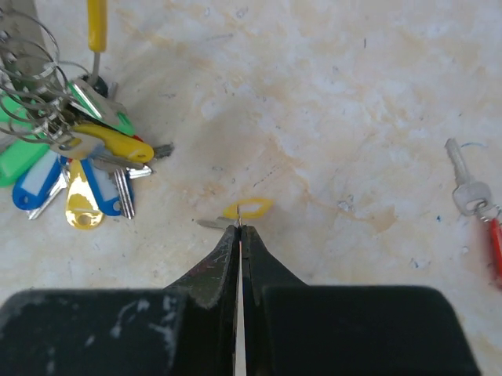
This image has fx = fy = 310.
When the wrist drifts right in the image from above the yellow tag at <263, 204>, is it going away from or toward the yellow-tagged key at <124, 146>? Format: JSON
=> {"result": "away from"}
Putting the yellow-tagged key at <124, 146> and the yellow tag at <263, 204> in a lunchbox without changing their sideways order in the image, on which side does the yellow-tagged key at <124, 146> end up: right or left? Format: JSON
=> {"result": "left"}
